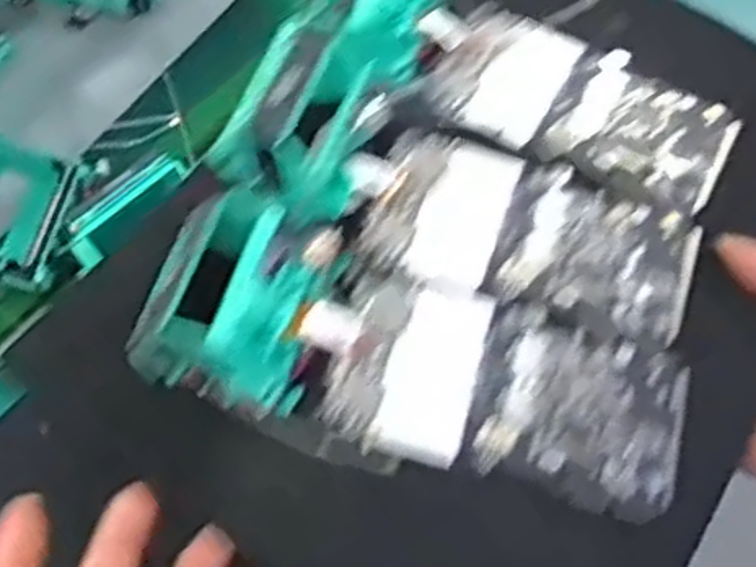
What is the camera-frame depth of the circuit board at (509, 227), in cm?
39.6
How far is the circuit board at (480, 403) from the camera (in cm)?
36.4
